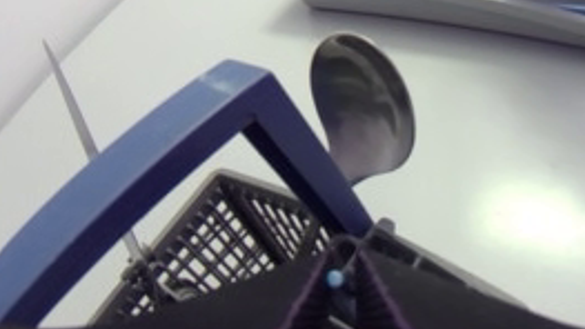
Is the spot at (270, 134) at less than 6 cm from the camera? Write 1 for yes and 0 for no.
0

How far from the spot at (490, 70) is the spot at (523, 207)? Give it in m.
roughly 0.129 m

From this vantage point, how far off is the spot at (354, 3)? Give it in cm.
roughly 45.4 cm

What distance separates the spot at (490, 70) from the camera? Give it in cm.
roughly 36.8 cm

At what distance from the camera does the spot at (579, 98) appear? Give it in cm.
roughly 32.1 cm

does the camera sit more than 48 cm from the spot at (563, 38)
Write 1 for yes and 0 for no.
0

